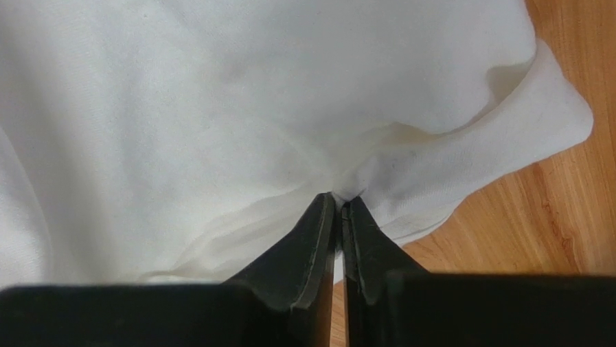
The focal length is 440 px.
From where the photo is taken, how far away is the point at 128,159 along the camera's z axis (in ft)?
0.527

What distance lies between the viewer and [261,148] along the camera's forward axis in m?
0.168

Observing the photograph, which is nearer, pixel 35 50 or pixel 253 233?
pixel 35 50

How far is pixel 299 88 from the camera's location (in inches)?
6.16

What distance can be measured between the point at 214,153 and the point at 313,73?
4.8 centimetres

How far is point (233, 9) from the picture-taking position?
0.137 m

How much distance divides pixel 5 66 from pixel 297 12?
0.086 meters

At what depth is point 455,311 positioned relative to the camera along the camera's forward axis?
3.2 centimetres

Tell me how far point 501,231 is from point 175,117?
201 mm

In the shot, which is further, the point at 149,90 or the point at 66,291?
the point at 149,90

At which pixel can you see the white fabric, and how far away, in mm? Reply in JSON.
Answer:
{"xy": [213, 60], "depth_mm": 147}

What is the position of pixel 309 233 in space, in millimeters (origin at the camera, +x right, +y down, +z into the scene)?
(1, 14, 107)

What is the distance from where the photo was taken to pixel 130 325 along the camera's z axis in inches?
1.32

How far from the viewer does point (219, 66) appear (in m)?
0.149

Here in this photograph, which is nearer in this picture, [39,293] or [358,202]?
[39,293]

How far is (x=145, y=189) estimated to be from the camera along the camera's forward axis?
0.558ft

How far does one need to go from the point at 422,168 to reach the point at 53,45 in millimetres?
119

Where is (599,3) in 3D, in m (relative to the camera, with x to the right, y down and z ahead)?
(0.121, -0.070, 0.171)
